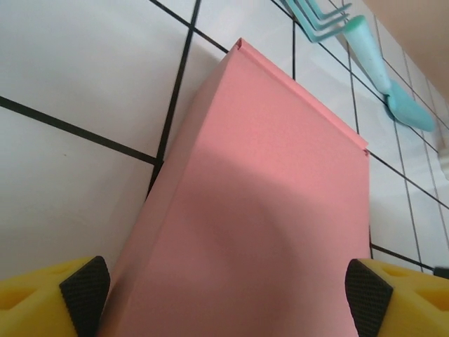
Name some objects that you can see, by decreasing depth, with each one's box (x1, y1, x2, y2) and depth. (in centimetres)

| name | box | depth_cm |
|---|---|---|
| turquoise toy shovel | [343, 15, 435, 131] | 30.1 |
| turquoise toy rake | [284, 0, 350, 43] | 28.7 |
| pink box | [100, 39, 369, 337] | 11.9 |

